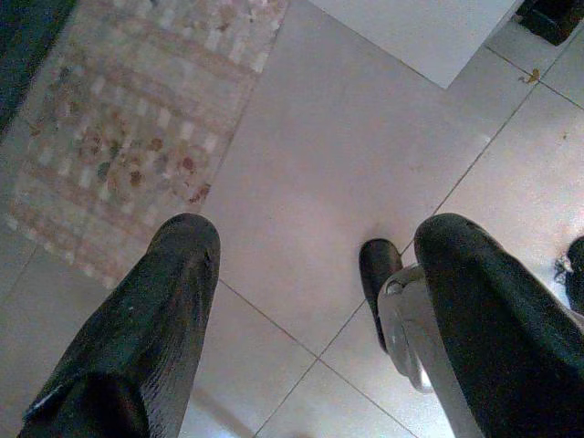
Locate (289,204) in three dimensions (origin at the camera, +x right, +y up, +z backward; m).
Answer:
(-0.007, 0.023, -0.630)

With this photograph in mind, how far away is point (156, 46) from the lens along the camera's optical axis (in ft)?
2.146

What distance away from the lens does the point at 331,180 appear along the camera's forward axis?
2.011ft

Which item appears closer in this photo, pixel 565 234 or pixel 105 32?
pixel 565 234

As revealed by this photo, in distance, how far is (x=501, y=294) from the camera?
67 mm

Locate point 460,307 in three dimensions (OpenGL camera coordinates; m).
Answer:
(0.036, -0.019, -0.081)

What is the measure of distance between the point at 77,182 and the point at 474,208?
716mm

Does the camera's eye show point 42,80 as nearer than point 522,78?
No

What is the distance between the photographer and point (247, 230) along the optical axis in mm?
647

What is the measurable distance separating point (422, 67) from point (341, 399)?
558 mm

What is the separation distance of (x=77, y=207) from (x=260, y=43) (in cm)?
46.7

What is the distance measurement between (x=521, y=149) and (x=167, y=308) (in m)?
0.627

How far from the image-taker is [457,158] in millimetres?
574

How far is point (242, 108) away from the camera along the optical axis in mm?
633

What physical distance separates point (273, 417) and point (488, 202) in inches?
20.54

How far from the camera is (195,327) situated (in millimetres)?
79

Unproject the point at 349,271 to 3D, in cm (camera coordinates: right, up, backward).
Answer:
(9.3, -8.8, -61.9)

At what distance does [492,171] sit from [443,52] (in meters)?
0.204

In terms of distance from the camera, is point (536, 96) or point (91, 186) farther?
point (91, 186)

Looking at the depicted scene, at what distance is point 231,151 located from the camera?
0.642 metres

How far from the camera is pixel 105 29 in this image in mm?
672
